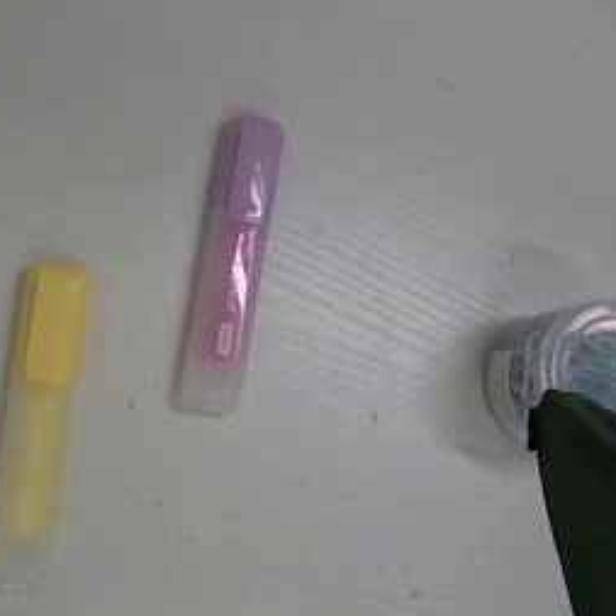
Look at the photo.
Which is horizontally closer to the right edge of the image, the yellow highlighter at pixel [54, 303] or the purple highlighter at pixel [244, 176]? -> the purple highlighter
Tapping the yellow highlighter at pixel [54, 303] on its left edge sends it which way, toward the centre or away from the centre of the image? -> toward the centre
